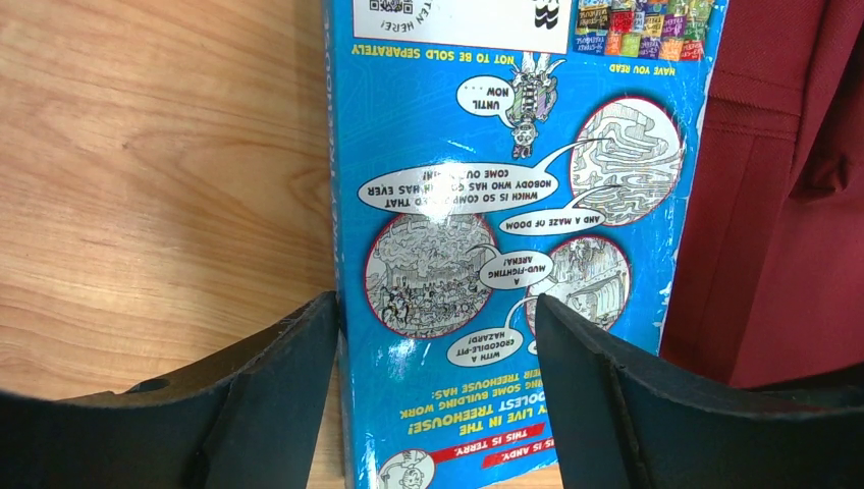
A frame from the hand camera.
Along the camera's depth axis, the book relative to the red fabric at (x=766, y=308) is closer.
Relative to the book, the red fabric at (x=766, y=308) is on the right in the image.
